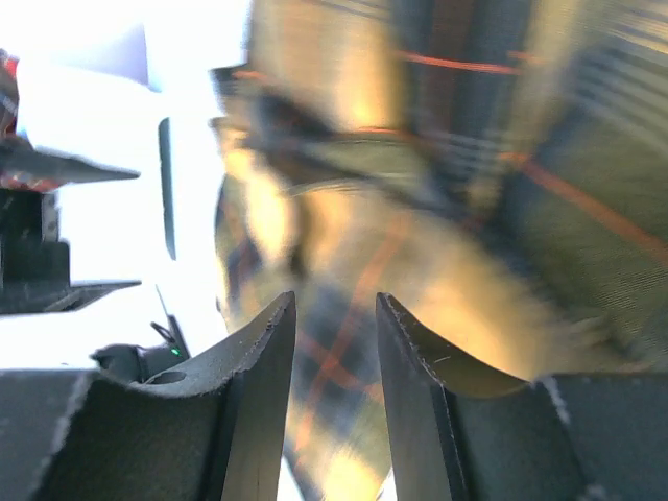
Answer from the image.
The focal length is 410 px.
- Tell me if point (448,84) is farther away than point (365,38).
(1) No
(2) Yes
- 1
- Of the two, point (394,119) and point (517,379), which one is farther back?
(1) point (394,119)
(2) point (517,379)
- 1
- Which one is more in the foreground, point (471,16) or point (119,201)?
(1) point (471,16)
(2) point (119,201)
- 1
- Find out if point (566,40) is farther than 5 cm from the camera
(1) Yes
(2) No
- 1
